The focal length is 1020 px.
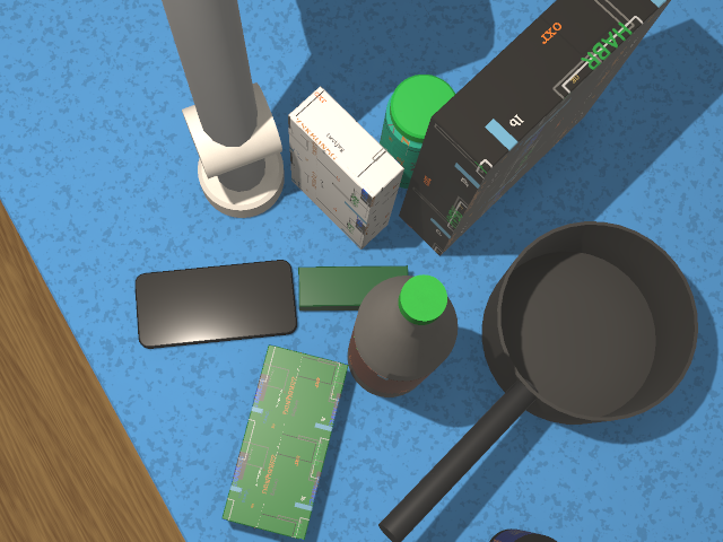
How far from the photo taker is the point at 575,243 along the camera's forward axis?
0.939 meters

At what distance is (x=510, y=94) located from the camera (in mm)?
715

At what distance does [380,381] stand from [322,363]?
89 millimetres

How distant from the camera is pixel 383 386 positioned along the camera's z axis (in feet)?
2.787

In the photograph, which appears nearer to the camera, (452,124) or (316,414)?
(452,124)

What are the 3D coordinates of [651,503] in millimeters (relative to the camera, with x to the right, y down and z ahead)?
(261, 209, 928)

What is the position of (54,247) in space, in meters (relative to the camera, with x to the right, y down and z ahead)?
(-0.287, -0.022, 0.949)

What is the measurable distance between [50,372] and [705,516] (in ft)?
4.114

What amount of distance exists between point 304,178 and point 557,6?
29.1cm

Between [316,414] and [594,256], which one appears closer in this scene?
[316,414]

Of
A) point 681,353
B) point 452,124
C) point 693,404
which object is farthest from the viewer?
point 693,404

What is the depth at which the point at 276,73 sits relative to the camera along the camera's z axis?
99.5 centimetres

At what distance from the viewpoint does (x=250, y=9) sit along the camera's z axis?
100.7cm

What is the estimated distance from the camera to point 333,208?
919 mm

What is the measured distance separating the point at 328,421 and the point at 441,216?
0.202 meters

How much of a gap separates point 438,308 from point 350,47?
43.5 cm

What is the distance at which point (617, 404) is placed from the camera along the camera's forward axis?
940 mm

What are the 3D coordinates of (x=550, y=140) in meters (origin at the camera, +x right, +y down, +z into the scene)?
(0.168, -0.116, 0.910)

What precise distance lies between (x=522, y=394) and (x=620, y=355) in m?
0.151

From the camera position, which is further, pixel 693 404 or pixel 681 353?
pixel 693 404

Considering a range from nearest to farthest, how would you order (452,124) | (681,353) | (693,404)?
(452,124) < (681,353) < (693,404)

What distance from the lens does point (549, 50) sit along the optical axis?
2.374ft

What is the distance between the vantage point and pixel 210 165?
818 mm
